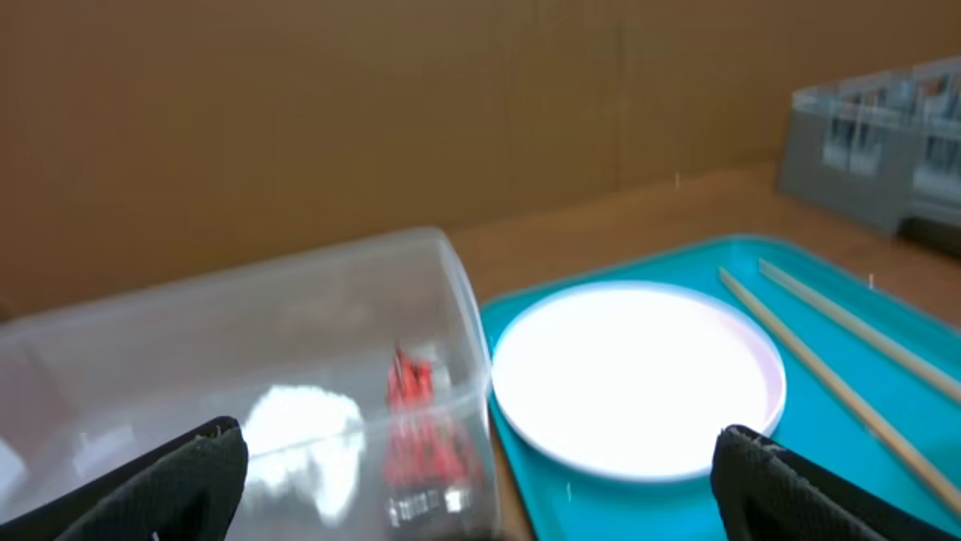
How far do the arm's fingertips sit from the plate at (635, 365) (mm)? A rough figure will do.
Around 279 millimetres, I'd say.
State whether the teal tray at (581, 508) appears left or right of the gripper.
The teal tray at (581, 508)? right.
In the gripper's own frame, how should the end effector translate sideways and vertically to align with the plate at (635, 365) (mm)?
It's 111 millimetres right and 141 millimetres down.
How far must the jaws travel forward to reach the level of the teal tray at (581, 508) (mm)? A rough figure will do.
110 millimetres more.
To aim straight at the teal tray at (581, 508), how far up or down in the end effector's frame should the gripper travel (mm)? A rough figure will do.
Should be 159 millimetres down.
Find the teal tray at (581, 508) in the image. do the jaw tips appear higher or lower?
In the image, the jaw tips appear higher than the teal tray at (581, 508).
